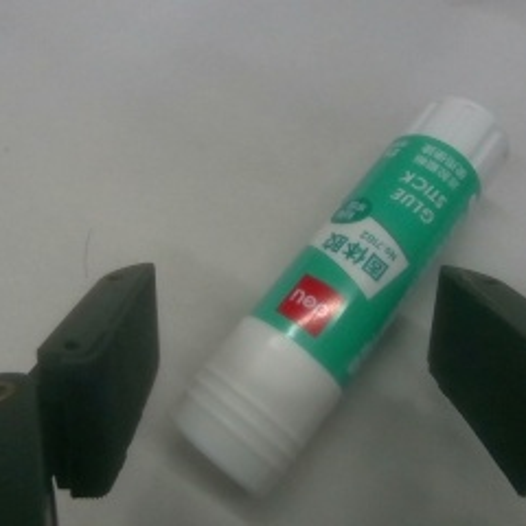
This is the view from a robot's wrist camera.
The glue stick sits 8.7 cm from the camera.
Side to side, the width of the glue stick is about 2.2 cm.
